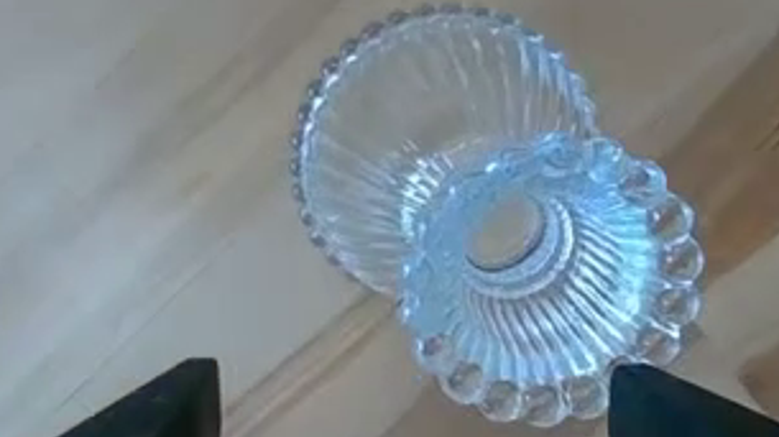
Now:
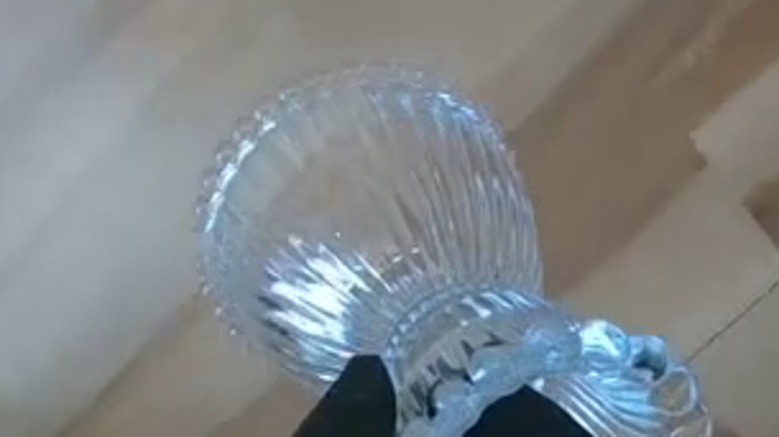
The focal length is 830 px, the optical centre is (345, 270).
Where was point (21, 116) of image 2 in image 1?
[38, 261]
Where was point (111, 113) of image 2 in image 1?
[124, 263]
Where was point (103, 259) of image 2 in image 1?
[106, 398]
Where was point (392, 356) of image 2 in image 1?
moved
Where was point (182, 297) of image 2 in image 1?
out of view
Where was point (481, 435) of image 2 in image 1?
on the gripper
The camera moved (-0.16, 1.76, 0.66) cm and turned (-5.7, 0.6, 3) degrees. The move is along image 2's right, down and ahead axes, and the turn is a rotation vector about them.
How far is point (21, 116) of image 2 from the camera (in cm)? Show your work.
In image 1: (38, 261)
Lens distortion: small
Without the rotation = (38, 261) rotated by (5.7, -0.6, -3) degrees = (24, 194)
Shift in y = 194 - 116 = 78 px
Pixels from centre = 194 - 270 = -76 px
Depth = (focal length · move down - pixels from centre · move ahead) / shift = (830 · 1.76 - (-76) · 0.66) / 78 = (1460.8 - (-50.16)) / 78 = 1510.96 / 78 = 19.4 cm
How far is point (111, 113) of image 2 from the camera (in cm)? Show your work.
In image 1: (124, 263)
Lens distortion: small
Without the rotation = (124, 263) rotated by (5.7, -0.6, -3) degrees = (111, 192)
Shift in y = 192 - 113 = 79 px
Pixels from centre = 192 - 270 = -78 px
Depth = (focal length · move down - pixels from centre · move ahead) / shift = (830 · 1.76 - (-78) · 0.66) / 79 = (1460.8 - (-51.48)) / 79 = 1512.28 / 79 = 19.1 cm
